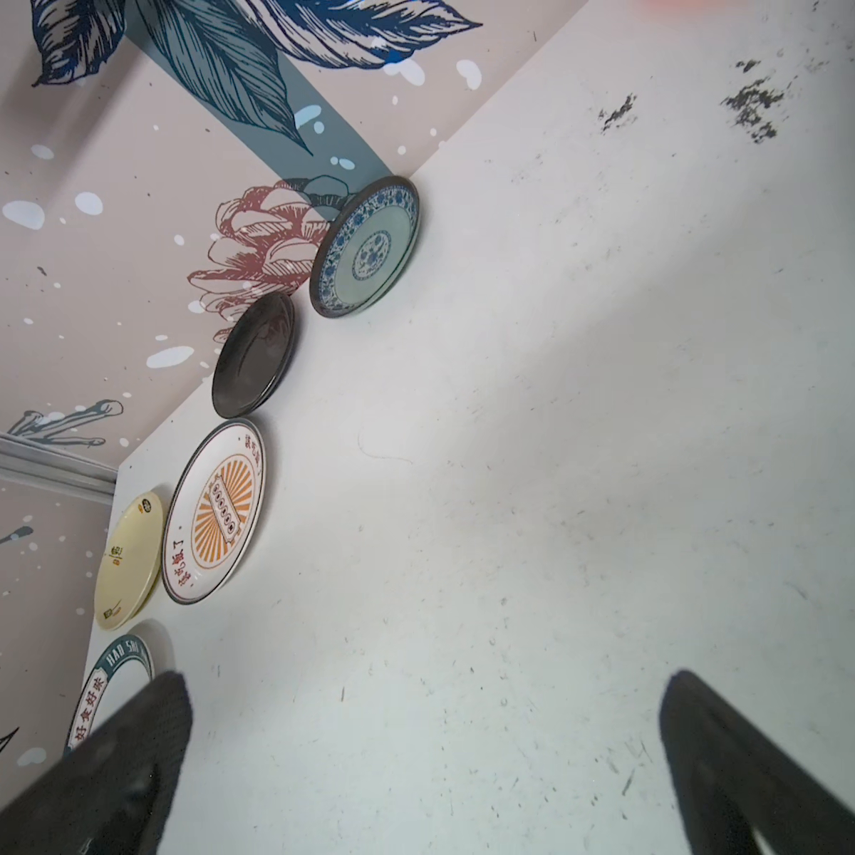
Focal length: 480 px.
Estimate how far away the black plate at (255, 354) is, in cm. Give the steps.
True size ≈ 14.9 cm
Edge pixels: (222, 417), (287, 296)
Size in pixels = √((287 - 222)² + (417 - 296)²) = 137 px
Distance = focal length · true size / size in pixels = 480 · 14.9 / 137 = 52.2 cm
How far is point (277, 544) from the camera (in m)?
0.430
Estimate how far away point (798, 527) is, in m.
0.208
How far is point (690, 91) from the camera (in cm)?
31.9
